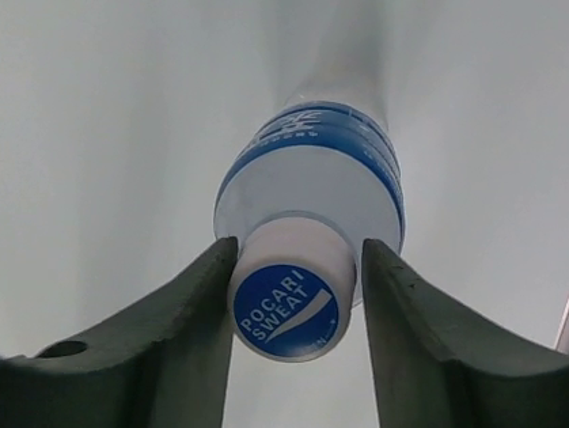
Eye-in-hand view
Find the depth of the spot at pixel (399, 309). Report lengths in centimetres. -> 9 cm.
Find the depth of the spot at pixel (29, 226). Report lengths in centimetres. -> 36 cm.
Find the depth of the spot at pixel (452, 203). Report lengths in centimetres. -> 32 cm.
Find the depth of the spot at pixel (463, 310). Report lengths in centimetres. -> 9 cm.
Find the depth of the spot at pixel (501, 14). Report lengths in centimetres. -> 28 cm.
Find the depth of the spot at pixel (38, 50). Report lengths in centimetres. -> 32 cm.
